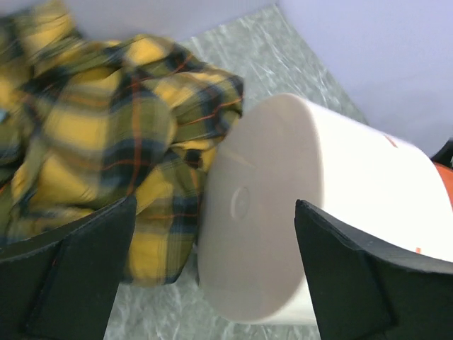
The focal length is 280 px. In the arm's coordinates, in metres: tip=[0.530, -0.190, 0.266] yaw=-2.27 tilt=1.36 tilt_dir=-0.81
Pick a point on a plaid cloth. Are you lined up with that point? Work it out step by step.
Plaid cloth: at (106, 120)
Where the gripper would land if it went straight down: (139, 255)
Error right in the image ≈ -0.065 m
Error up in the image ≈ 0.131 m
Image right, in the arm's axes = (cos(yaw), sin(yaw)) = (cos(-2.27), sin(-2.27)) = (-0.644, -0.765)
Image up, in the arm's axes = (-sin(yaw), cos(yaw)) = (0.765, -0.644)
Move = error right * image right + error up * image up = -0.065 * (-0.644, -0.765) + 0.131 * (0.765, -0.644) = (0.142, -0.035) m
Target = tip + move = (0.530, -0.190) + (0.142, -0.035) = (0.672, -0.225) m
Length of the move = sqrt(0.142^2 + (-0.035)^2) = 0.146 m
Lined up (within 0.02 m)? 0.146 >= 0.02, so no
